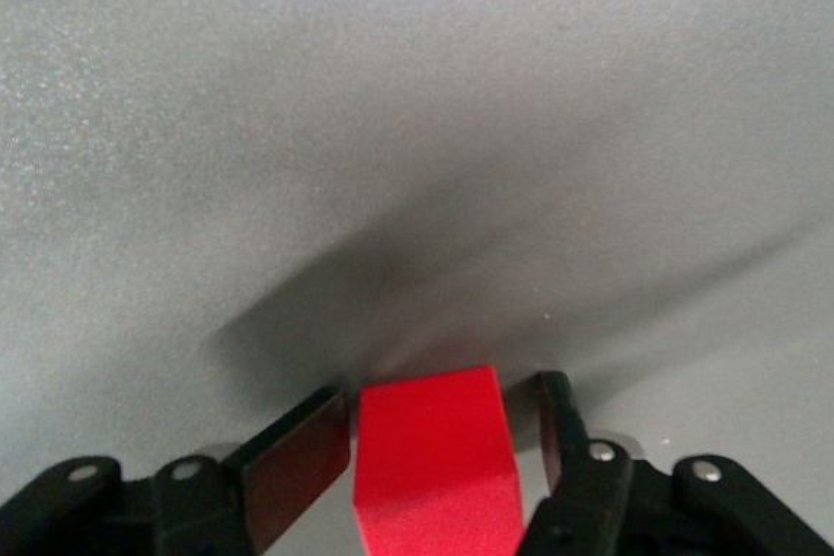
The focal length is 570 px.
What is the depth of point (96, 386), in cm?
13.3
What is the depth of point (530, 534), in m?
0.085
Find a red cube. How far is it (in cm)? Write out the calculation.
Position in the image: (435, 470)
Endpoints: (354, 476), (515, 460)
Span in pixels = sqrt((515 - 354)^2 + (476 - 460)^2) = 162 px
Actual span: about 3.5 cm
Distance = focal length * actual span / span in pixels = 570 * 3.5 / 162 = 12.3 cm
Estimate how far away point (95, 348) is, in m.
0.130
